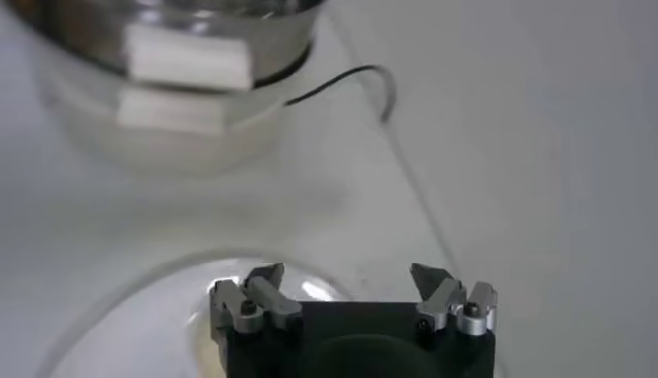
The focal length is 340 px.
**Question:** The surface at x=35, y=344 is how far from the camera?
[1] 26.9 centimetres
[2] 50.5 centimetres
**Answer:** 1

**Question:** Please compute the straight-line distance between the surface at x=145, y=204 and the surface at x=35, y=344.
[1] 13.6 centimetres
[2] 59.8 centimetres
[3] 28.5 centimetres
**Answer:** 1

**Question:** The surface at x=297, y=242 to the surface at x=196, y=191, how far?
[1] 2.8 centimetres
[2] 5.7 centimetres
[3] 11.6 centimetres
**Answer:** 3

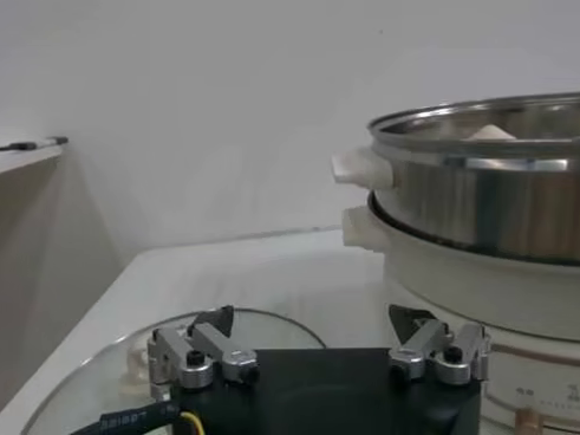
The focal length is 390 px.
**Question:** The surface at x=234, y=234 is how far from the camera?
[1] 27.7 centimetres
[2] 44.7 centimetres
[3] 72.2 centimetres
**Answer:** 3

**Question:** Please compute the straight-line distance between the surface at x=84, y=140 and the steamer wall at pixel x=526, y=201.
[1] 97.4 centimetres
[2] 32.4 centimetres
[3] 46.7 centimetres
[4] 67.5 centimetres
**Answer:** 4

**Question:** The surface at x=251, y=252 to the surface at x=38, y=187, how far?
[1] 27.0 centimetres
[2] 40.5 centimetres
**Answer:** 2

